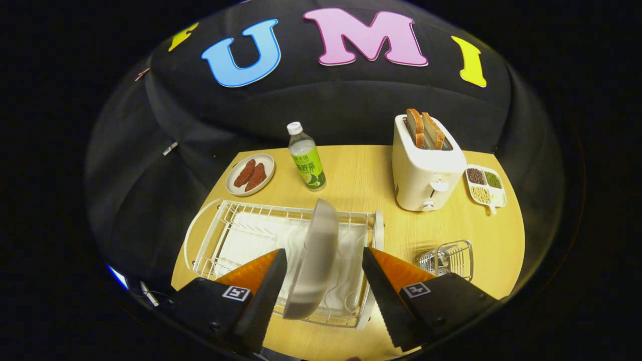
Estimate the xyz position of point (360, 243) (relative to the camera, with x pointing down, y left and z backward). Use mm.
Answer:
(131, -71, -312)

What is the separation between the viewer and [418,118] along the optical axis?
24.5 centimetres

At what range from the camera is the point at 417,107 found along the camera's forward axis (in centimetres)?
43.1

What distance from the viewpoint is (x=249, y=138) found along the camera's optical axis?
0.682m

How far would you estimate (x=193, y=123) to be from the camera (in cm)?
55.7

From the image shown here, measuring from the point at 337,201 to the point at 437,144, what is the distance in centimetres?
27.9

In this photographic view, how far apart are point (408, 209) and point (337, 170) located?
0.241m

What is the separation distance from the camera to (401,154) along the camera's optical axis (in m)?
0.305

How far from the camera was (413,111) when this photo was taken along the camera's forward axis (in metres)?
0.259

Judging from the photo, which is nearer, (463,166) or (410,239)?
(463,166)

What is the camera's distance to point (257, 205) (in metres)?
0.342

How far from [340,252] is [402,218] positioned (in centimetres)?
16.5

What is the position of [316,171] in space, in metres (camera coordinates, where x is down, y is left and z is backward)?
(-0.044, 0.023, -0.389)

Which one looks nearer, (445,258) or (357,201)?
(445,258)

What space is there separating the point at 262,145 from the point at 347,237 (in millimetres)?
620

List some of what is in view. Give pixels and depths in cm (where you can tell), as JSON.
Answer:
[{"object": "white plate", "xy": [316, 255]}, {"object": "green-labelled bottle", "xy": [306, 158], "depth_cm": 34.9}, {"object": "white wire dish rack", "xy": [241, 235]}, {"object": "wooden table", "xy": [360, 175], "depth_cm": 45.5}, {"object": "small wire basket", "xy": [451, 258]}, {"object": "white toaster", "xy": [426, 168], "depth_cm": 23.2}]

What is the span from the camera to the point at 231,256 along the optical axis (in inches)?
13.15
